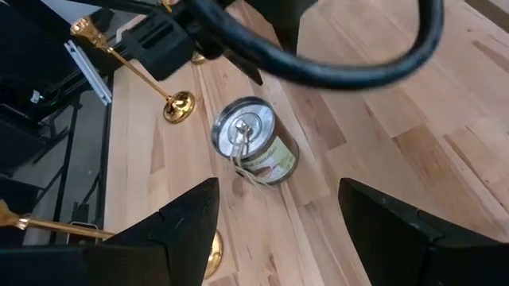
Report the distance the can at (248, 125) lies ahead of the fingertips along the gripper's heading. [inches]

6.4 inches from the fingertips.

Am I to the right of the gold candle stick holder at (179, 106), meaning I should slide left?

yes

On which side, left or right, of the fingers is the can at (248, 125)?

Left.

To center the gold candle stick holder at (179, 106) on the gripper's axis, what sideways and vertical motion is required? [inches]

It's 6.1 inches left and 1.8 inches down.

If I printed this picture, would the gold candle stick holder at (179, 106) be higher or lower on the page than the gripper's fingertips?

The gold candle stick holder at (179, 106) is higher in the picture.

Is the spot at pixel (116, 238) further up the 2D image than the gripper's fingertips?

No.

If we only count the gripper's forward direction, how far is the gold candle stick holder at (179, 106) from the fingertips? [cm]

Approx. 35.8 centimetres.

